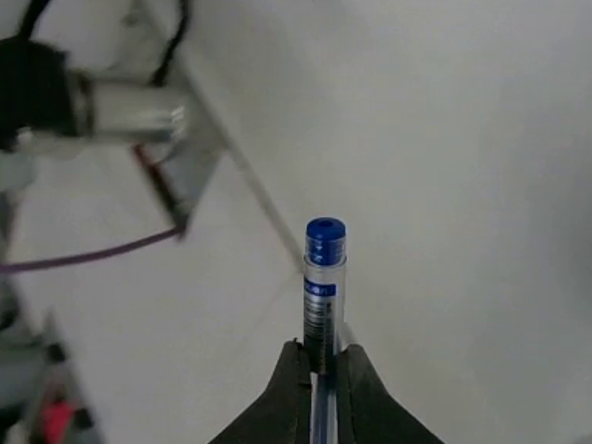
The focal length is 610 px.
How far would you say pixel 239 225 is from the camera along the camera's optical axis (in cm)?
52.4

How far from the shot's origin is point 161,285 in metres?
0.66

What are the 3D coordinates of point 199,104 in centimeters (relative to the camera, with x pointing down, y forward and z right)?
(-10.5, 55.9, -8.5)

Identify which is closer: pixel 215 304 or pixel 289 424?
pixel 289 424

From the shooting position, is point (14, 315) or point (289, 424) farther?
point (14, 315)

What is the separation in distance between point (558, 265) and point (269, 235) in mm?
246

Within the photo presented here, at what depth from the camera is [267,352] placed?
0.51 metres

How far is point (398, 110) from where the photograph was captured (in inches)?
14.82

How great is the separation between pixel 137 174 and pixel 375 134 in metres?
0.35

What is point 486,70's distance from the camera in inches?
12.79

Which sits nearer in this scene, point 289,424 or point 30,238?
point 289,424

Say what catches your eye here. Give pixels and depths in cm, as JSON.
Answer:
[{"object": "blue-capped pen", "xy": [324, 261], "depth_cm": 11.8}]

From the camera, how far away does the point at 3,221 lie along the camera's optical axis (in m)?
1.13

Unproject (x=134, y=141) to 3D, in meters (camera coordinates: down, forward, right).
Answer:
(-0.070, 0.549, -0.140)

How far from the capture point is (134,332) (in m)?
0.73

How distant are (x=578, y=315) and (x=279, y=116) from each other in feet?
0.87

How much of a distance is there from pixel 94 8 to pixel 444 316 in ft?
1.81

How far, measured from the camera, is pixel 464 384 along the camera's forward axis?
35.7 cm
